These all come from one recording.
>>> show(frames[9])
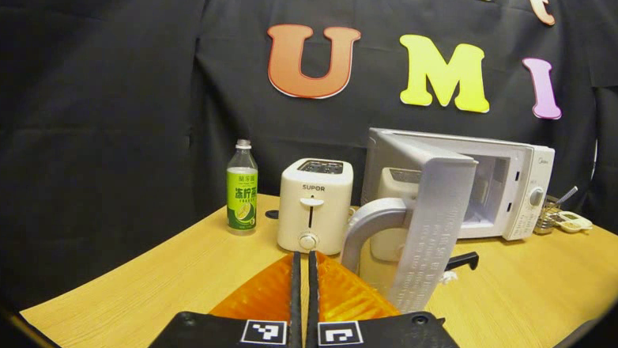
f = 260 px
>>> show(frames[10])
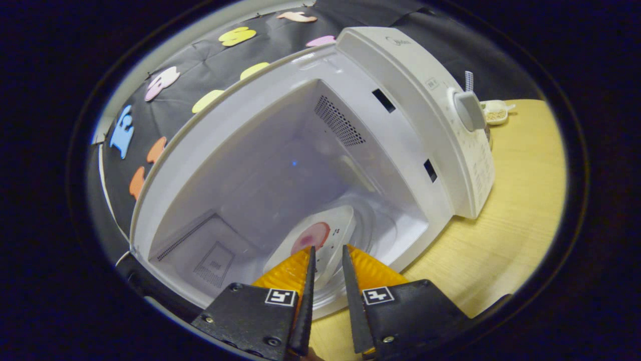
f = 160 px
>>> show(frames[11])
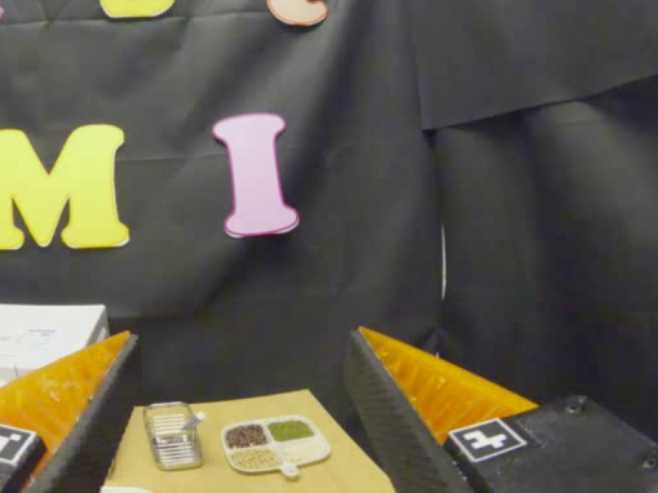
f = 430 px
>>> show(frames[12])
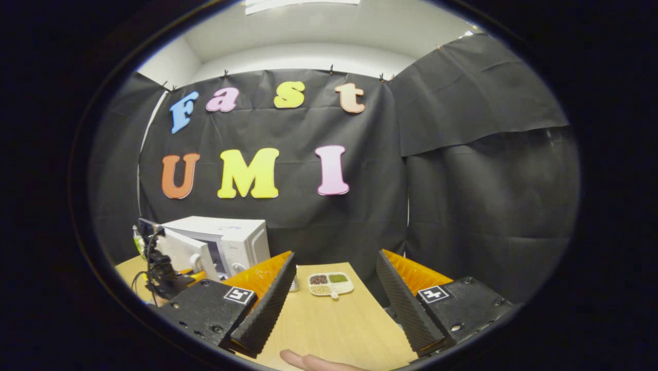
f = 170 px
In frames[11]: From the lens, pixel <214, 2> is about 32.0 in away.
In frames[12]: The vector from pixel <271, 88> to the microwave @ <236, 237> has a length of 40.2 in.
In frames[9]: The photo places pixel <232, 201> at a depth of 18.1 in.
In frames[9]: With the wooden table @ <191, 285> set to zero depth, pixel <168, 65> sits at 14.0 in.
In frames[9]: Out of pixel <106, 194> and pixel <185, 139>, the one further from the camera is pixel <185, 139>.
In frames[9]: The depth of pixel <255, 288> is 4.1 in.
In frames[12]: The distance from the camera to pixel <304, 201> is 33.6 in.
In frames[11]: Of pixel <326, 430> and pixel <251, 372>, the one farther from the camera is pixel <251, 372>.
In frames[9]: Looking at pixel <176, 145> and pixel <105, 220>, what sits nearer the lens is pixel <105, 220>.
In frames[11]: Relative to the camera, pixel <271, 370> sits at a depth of 38.2 in.
